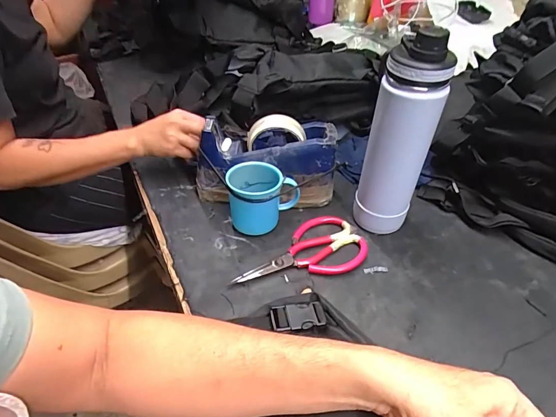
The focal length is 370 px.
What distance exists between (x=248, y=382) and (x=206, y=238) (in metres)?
0.25

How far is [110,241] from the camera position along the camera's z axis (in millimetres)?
783

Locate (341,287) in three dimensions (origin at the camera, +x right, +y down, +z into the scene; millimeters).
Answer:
(79, 99, 461)

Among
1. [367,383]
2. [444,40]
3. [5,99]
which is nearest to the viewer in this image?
[367,383]

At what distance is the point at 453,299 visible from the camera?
18.09 inches

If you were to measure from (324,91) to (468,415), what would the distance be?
0.53 m

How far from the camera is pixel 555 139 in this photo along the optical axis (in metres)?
0.47

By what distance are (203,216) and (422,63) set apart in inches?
13.96

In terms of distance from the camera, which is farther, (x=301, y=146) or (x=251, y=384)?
(x=301, y=146)

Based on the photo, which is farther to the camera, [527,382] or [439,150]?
[439,150]

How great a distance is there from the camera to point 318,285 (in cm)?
46.7

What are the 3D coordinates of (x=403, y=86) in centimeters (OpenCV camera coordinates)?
(13.6, -13.3, 40.0)

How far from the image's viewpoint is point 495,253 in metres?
0.51

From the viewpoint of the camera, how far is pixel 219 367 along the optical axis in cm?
30.5

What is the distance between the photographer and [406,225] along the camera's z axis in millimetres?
541

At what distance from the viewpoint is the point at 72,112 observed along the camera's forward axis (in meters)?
0.73

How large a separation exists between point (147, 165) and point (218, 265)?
0.867 feet

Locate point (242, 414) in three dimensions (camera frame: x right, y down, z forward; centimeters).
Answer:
(-3.2, 18.1, 32.1)

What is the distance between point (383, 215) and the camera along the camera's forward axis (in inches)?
19.98

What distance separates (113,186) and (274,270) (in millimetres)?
427

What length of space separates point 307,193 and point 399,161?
0.14 meters

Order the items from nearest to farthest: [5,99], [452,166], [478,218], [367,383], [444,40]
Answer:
1. [367,383]
2. [444,40]
3. [5,99]
4. [478,218]
5. [452,166]

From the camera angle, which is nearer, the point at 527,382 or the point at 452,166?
the point at 527,382
